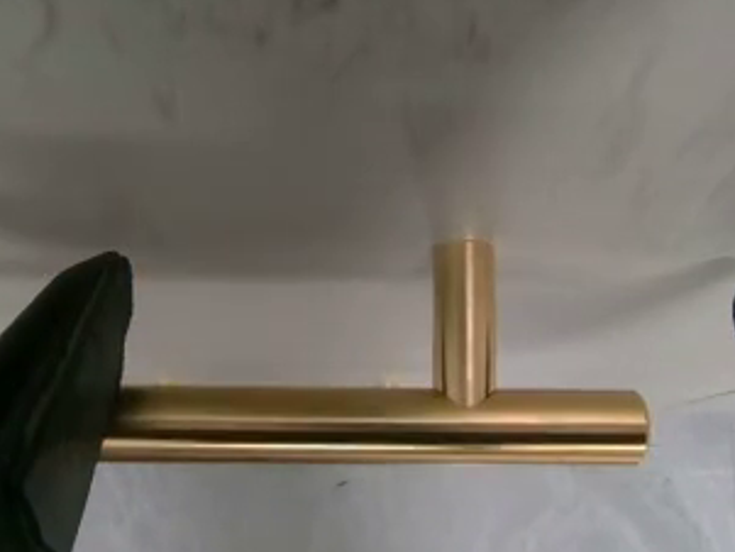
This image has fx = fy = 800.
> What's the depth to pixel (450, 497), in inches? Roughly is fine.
Approximately 19 inches
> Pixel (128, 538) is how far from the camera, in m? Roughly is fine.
Approximately 0.47 metres
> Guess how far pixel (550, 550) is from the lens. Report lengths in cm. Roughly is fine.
Approximately 48 centimetres
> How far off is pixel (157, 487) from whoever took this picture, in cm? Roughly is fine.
Approximately 48 centimetres
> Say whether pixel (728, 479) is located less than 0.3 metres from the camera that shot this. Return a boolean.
False
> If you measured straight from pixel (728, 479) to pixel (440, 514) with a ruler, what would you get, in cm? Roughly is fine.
Approximately 18 centimetres
